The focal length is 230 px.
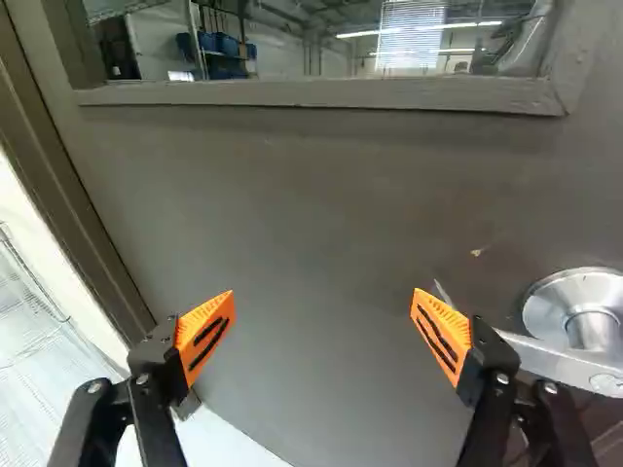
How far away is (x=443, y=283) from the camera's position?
22.2cm

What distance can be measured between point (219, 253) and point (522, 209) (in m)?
0.371

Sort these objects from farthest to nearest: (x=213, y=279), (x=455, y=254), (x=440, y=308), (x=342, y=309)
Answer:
(x=213, y=279) → (x=342, y=309) → (x=455, y=254) → (x=440, y=308)

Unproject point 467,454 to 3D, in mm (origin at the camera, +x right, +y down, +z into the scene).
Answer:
(50, 73, 76)

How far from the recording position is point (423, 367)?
11.25 inches

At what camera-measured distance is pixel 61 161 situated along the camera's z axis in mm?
459

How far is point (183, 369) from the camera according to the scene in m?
0.119

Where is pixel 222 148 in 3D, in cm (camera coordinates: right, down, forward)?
(-11.4, -11.0, 26.7)

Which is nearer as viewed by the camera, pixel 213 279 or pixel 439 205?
pixel 439 205

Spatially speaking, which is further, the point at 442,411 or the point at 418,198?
the point at 442,411

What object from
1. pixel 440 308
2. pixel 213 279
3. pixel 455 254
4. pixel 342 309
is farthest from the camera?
pixel 213 279

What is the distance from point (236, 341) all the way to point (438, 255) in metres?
0.455

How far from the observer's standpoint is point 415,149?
0.591 feet

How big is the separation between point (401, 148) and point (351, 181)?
51 mm

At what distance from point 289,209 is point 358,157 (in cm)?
10.0

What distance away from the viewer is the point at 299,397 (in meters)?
0.481

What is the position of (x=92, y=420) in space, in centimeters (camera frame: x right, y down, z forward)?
(-8.9, 6.9, 8.5)

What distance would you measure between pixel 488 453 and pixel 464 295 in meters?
0.164

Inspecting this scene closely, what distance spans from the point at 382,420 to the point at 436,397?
13.5 centimetres

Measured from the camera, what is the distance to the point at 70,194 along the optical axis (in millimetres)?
507

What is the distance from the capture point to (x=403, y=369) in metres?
0.304

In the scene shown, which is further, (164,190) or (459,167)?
(164,190)

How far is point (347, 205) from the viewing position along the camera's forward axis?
0.753ft
